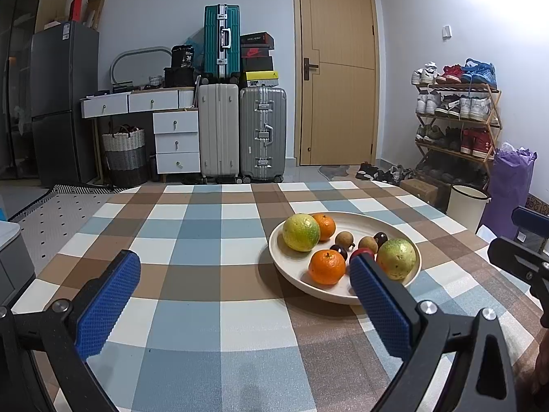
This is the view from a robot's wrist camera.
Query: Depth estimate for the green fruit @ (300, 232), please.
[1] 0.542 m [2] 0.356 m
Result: [2] 0.356 m
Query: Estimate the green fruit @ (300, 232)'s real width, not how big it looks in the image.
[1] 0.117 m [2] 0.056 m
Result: [2] 0.056 m
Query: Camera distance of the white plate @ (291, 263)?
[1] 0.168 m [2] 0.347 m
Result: [2] 0.347 m
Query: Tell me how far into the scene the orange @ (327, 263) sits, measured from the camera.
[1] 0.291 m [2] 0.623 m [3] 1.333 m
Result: [1] 0.291 m
